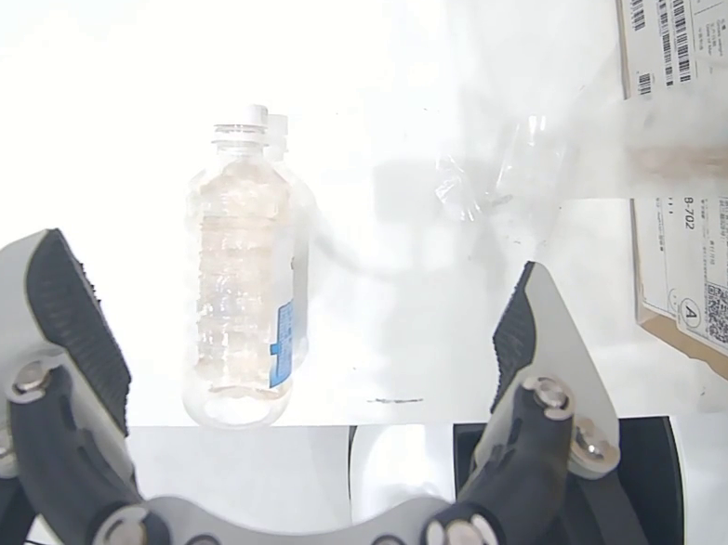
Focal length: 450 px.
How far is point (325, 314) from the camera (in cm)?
29.6
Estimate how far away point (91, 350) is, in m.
0.104
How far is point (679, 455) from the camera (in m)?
0.562
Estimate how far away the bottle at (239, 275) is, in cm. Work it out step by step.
Actual size: about 17.7 cm
Endpoints: (237, 426), (242, 109)
Size in pixels = sqrt((242 - 237)^2 + (426 - 109)^2) = 317 px
Distance = focal length * actual size / size in pixels = 450 * 17.7 / 317 = 25.1 cm
